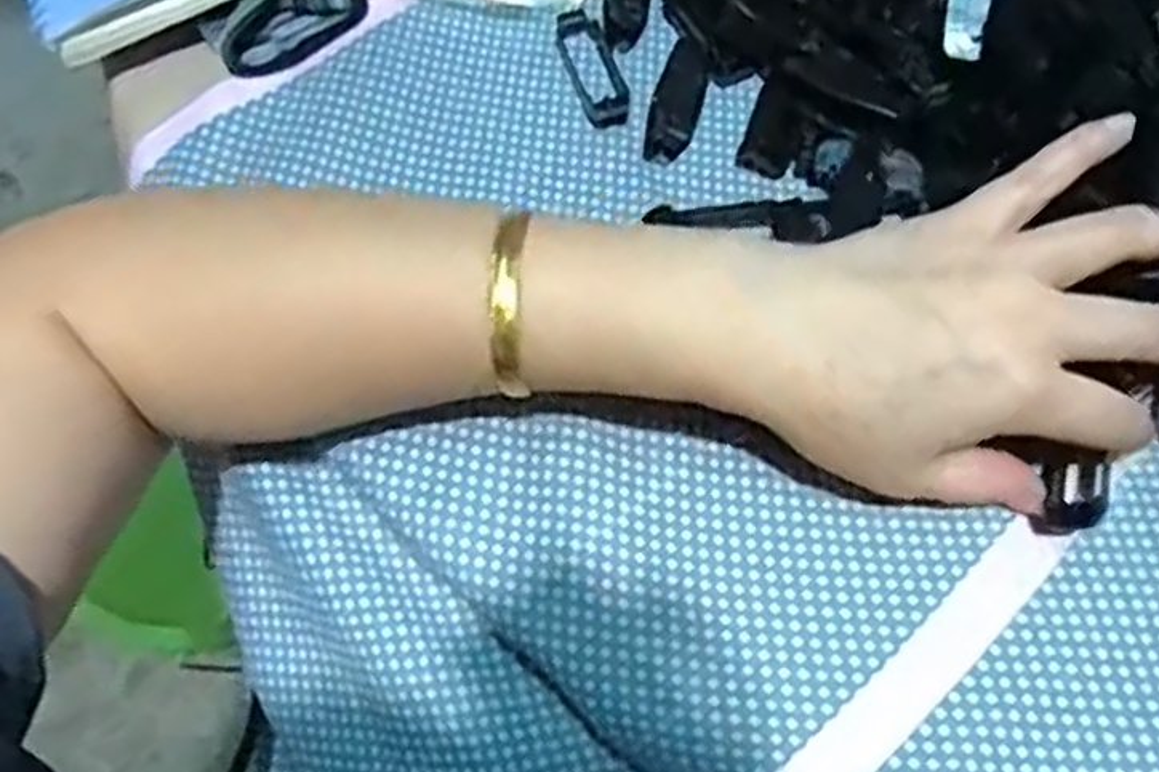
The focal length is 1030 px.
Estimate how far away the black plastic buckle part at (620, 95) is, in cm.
40.0
